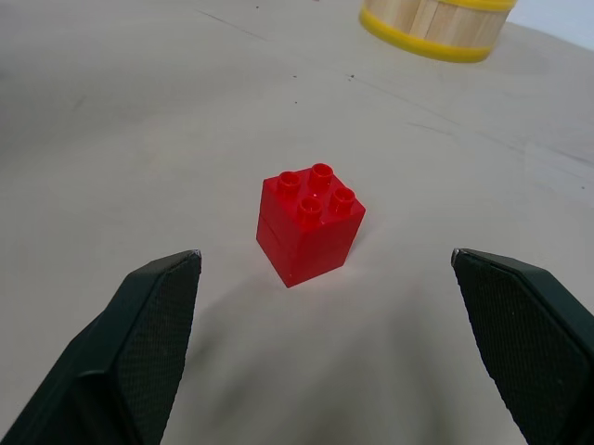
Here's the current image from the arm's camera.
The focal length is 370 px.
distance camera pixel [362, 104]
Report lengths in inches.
10.5 in.
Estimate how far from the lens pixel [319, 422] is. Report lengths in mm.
109 mm.
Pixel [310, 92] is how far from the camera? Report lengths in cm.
26.4 cm.
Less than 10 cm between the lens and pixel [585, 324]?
Yep.
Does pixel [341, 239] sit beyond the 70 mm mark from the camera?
Yep.
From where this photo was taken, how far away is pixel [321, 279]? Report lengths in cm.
15.0 cm.
